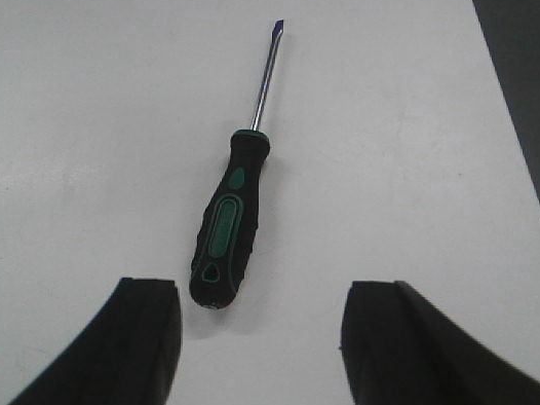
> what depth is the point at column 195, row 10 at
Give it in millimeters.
approx. 374 mm
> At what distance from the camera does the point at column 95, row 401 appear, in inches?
approx. 3.1 in
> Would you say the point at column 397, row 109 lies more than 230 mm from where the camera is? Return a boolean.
true
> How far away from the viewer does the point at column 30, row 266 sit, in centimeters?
approx. 29.8 cm
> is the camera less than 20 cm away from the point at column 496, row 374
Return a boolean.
true
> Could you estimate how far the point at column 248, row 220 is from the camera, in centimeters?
approx. 29.2 cm
